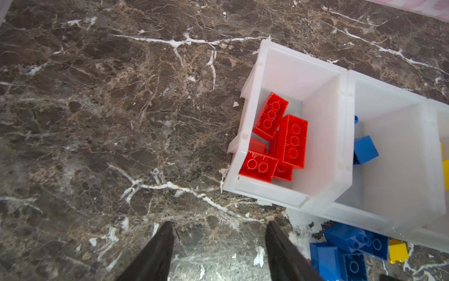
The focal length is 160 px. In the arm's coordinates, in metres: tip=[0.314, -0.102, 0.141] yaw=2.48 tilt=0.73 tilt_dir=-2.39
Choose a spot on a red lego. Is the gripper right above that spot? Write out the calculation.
Red lego: at (275, 106)
Going straight down, the gripper lands at: (203, 204)
Offset right in the picture ≈ 0.109 m
Offset up in the picture ≈ 0.137 m
Picture right, in the arm's axes = (cos(yaw), sin(yaw)) = (cos(2.48), sin(2.48)) = (-0.789, 0.614)
Picture up, in the arm's axes = (-sin(yaw), cos(yaw)) = (-0.614, -0.789)
Move = offset right × picture right + offset up × picture up = 0.109 × (-0.789, 0.614) + 0.137 × (-0.614, -0.789) = (-0.170, -0.041) m
New position = tip + move = (0.314, -0.102) + (-0.170, -0.041) = (0.144, -0.143) m
Length of the move = √((-0.170)² + (-0.041)²) = 0.175 m
Lined up (within 0.02 m)? 0.175 ≥ 0.02, so no
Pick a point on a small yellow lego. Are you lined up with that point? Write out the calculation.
Small yellow lego: at (398, 254)
Going straight down, the gripper lands at: (203, 204)
Offset right in the picture ≈ 0.284 m
Offset up in the picture ≈ -0.067 m
Picture right, in the arm's axes = (cos(yaw), sin(yaw)) = (cos(2.48), sin(2.48)) = (-0.789, 0.614)
Picture up, in the arm's axes = (-sin(yaw), cos(yaw)) = (-0.614, -0.789)
Move = offset right × picture right + offset up × picture up = 0.284 × (-0.789, 0.614) + (-0.067) × (-0.614, -0.789) = (-0.183, 0.227) m
New position = tip + move = (0.314, -0.102) + (-0.183, 0.227) = (0.131, 0.125) m
Length of the move = √((-0.183)² + 0.227²) = 0.292 m
Lined up (within 0.02 m)? 0.292 ≥ 0.02, so no
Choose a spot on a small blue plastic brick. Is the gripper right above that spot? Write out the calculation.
Small blue plastic brick: at (365, 151)
Going straight down, the gripper lands at: (203, 204)
Offset right in the picture ≈ 0.239 m
Offset up in the picture ≈ 0.069 m
Picture right, in the arm's axes = (cos(yaw), sin(yaw)) = (cos(2.48), sin(2.48)) = (-0.789, 0.614)
Picture up, in the arm's axes = (-sin(yaw), cos(yaw)) = (-0.614, -0.789)
Move = offset right × picture right + offset up × picture up = 0.239 × (-0.789, 0.614) + 0.069 × (-0.614, -0.789) = (-0.231, 0.092) m
New position = tip + move = (0.314, -0.102) + (-0.231, 0.092) = (0.083, -0.010) m
Length of the move = √((-0.231)² + 0.092²) = 0.249 m
Lined up (within 0.02 m)? 0.249 ≥ 0.02, so no
